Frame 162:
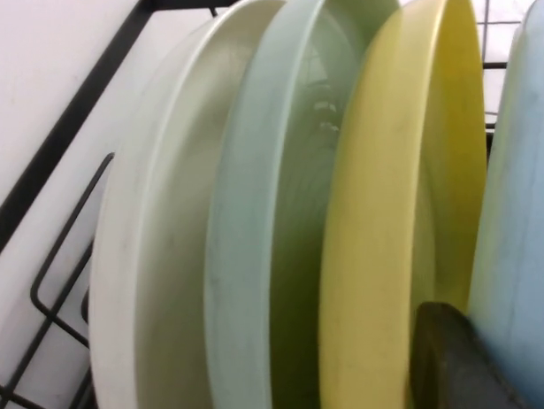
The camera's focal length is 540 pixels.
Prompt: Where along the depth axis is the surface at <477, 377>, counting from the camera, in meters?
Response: ~0.08 meters.

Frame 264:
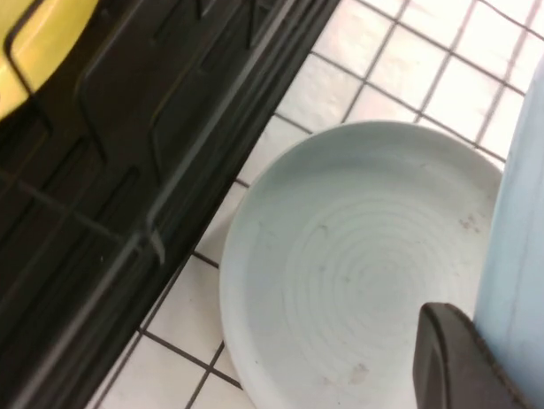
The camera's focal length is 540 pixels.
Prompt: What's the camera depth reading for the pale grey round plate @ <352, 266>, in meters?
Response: ~0.30 meters.

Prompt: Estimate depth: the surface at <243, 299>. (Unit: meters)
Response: ~0.28 meters.

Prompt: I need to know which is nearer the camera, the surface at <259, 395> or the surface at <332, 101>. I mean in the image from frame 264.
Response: The surface at <259, 395>.

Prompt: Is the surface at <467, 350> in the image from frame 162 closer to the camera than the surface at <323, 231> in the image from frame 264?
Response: Yes.

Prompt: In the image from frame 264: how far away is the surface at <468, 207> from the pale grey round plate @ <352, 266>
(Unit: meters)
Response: ~0.08 meters.

